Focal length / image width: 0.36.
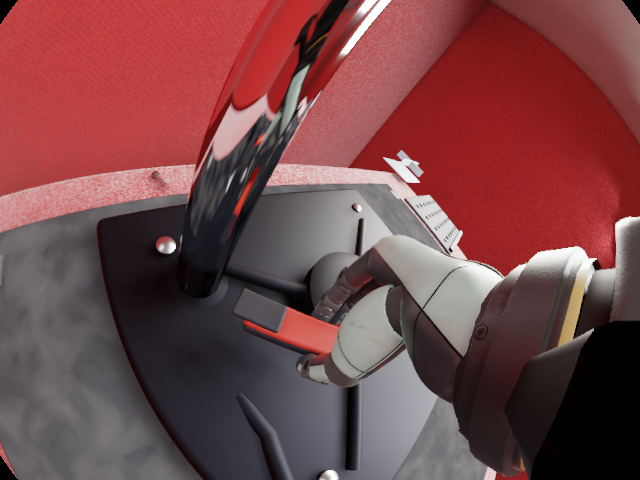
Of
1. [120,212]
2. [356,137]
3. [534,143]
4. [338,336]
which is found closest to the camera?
[338,336]

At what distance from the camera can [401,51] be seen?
1274 mm

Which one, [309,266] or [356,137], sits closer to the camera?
[309,266]

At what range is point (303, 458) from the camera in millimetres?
134

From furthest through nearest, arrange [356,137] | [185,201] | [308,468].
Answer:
[356,137] > [185,201] > [308,468]

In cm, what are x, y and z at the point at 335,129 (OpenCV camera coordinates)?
(12.6, -90.1, 174.9)

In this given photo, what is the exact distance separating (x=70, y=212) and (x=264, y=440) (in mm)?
328

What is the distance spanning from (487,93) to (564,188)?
3.382 feet

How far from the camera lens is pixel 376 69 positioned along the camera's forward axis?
1352mm

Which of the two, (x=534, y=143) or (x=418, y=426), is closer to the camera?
(x=418, y=426)

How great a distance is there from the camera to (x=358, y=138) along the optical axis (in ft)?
6.74

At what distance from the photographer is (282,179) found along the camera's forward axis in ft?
1.48

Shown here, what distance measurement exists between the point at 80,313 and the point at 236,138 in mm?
208

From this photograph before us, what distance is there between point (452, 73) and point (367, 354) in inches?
94.30

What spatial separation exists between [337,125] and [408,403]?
73.63 inches

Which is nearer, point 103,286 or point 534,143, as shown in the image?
point 103,286

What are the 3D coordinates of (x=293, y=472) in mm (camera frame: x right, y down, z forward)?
(-22, 190, 121)

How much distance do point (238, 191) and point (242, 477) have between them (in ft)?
0.66

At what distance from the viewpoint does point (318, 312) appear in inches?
7.06

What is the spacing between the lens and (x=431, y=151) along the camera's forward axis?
6.009 feet

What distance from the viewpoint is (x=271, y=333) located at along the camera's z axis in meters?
0.15

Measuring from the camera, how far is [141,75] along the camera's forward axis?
586 mm

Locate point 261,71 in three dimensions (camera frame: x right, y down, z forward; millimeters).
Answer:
(-21, -61, 66)
